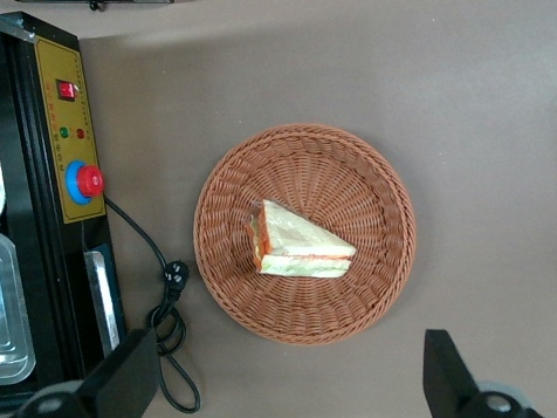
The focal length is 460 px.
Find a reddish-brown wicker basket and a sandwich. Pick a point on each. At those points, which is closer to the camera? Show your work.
Reddish-brown wicker basket: at (314, 168), depth ≈ 62.4 cm
Sandwich: at (293, 248), depth ≈ 53.5 cm
Depths: 53.5 < 62.4
Closer to the camera: sandwich
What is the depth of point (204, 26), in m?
0.63
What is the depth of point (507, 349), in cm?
64.9
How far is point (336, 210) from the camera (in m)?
0.63
